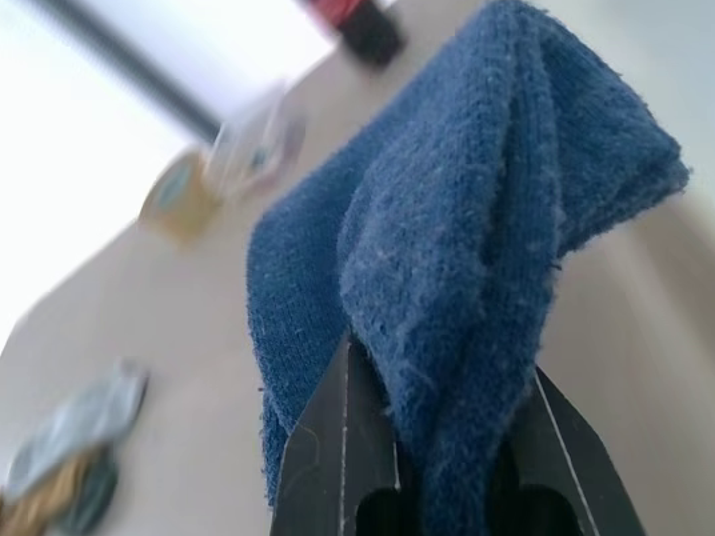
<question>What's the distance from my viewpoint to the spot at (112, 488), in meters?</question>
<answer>0.417 m</answer>
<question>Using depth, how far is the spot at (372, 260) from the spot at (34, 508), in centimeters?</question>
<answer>51.7 cm</answer>
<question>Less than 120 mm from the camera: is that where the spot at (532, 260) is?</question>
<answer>yes</answer>
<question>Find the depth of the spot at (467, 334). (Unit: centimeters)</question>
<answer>6.1 cm</answer>
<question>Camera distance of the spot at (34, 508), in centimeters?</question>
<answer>45.4 cm</answer>
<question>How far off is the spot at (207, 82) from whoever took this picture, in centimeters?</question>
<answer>84.5 cm</answer>
